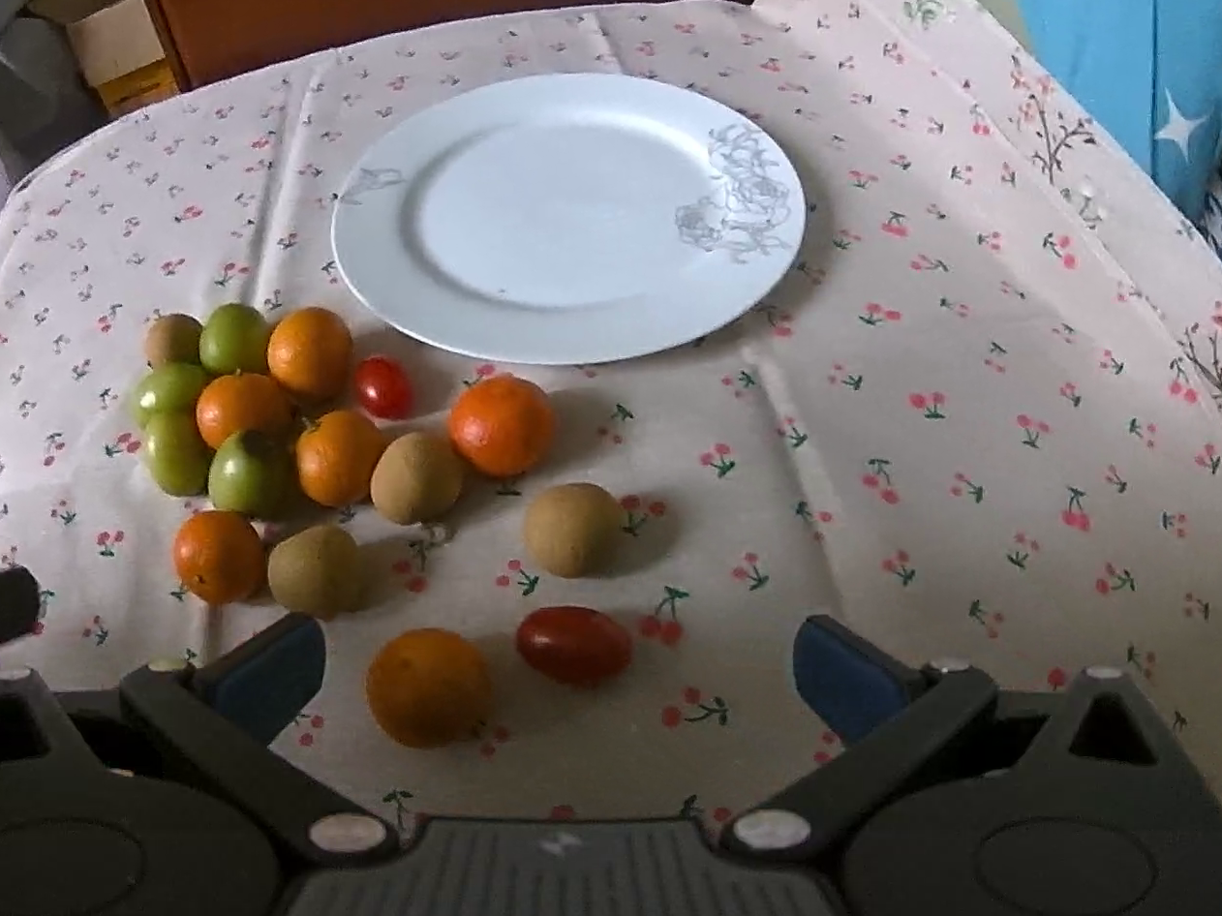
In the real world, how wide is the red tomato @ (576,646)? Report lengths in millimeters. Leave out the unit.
21
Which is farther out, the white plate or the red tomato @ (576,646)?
white plate
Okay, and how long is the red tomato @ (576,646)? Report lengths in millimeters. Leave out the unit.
31
